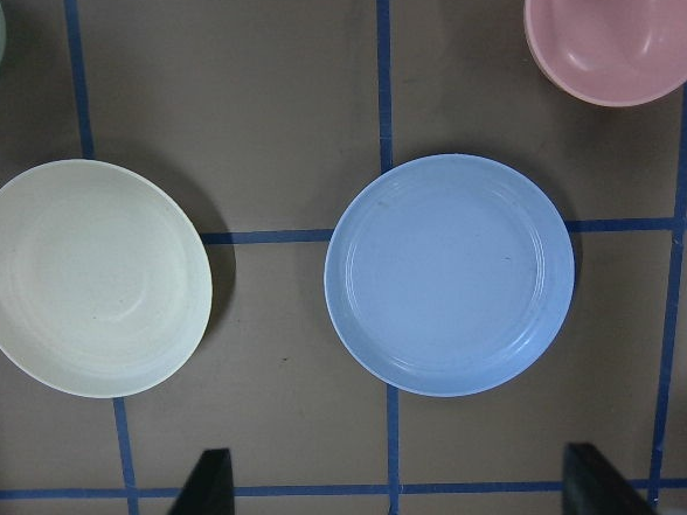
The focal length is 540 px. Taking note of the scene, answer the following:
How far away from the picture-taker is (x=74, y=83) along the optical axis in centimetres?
44.4

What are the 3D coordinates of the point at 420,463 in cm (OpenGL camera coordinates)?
(7.0, -18.8, -49.4)

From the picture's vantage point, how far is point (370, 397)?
48.4 centimetres

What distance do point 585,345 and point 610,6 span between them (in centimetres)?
27.3

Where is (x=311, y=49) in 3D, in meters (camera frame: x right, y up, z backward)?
(-0.025, 0.165, -0.432)

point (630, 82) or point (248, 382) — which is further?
point (248, 382)

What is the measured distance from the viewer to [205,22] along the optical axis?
1.418ft

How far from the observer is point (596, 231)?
44.9cm

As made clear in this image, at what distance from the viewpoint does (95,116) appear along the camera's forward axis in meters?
0.449

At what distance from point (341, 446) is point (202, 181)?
10.44 inches

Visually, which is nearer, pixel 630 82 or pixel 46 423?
pixel 630 82

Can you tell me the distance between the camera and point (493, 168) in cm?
42.5

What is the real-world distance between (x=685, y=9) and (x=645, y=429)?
1.136 feet

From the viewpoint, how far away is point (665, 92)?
1.232 feet

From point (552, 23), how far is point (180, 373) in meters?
0.420

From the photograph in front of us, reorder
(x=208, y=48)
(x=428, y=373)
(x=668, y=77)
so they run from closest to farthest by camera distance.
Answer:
1. (x=668, y=77)
2. (x=208, y=48)
3. (x=428, y=373)

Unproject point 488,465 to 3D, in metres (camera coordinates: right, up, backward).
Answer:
(0.133, -0.190, -0.491)

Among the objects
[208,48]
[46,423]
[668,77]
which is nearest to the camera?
[668,77]

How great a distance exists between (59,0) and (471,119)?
13.38 inches

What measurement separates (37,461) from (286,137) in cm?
38.1

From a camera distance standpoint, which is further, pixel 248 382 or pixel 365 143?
pixel 248 382

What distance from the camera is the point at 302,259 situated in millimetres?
463

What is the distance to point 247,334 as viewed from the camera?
0.477 metres
